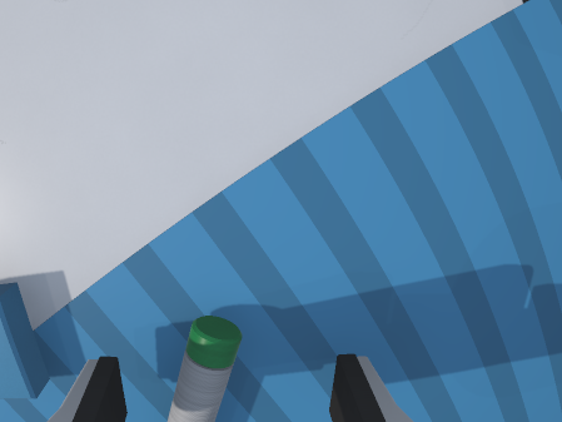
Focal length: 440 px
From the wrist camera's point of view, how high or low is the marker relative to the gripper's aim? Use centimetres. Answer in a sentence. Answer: Viewed through the wrist-mounted camera, the marker is displaced vertically from the gripper's boresight by 0.7 cm down.
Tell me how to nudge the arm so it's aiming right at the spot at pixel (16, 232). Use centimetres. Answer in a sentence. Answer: Before approaching the spot at pixel (16, 232), the arm must first move 7.4 cm to the left and 4.8 cm up.
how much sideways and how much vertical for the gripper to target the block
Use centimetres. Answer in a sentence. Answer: For a straight-on approach to the block, shift the end effector 7.9 cm to the left and 1.4 cm up.
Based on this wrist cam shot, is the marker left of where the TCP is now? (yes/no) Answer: yes
